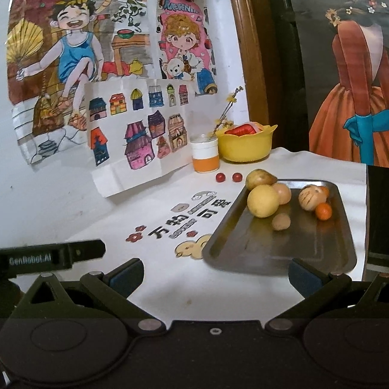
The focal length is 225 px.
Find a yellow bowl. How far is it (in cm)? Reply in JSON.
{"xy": [244, 146], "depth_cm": 63.8}
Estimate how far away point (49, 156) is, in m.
0.340
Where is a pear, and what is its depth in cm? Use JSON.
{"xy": [259, 178], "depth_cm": 45.1}
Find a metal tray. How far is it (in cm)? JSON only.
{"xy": [330, 254], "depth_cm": 26.7}
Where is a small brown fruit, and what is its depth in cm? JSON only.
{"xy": [280, 221], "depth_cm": 33.5}
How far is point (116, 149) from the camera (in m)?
0.463
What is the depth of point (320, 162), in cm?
62.0
